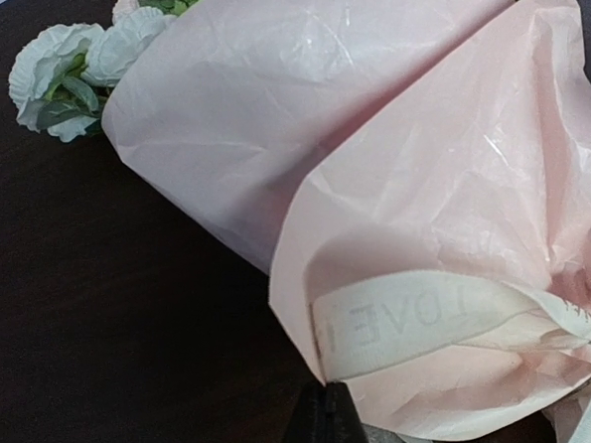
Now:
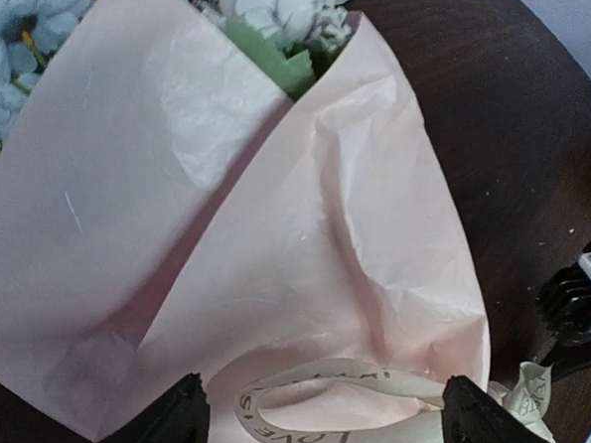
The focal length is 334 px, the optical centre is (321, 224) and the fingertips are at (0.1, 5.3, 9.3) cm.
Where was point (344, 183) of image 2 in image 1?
[554, 57]
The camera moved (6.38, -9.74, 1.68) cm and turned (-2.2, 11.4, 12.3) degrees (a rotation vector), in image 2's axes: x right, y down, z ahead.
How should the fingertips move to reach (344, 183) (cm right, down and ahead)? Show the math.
In image 1: (554, 57)
Lens distortion: too large to triangulate
Estimated depth: about 13.1 cm
Right of the camera = (x - centre x) * depth / focal length = (344 - 321) * 13.1 / 334 = 0.9 cm
Down from the camera = (y - centre y) * depth / focal length = (183 - 224) * 13.1 / 334 = -1.6 cm
From the fingertips = (right, down, depth) - fingertips = (0.9, -1.6, 13.1) - (0.1, 5.3, 9.3) = (0.8, -6.9, 3.8) cm
Between the fingers? no
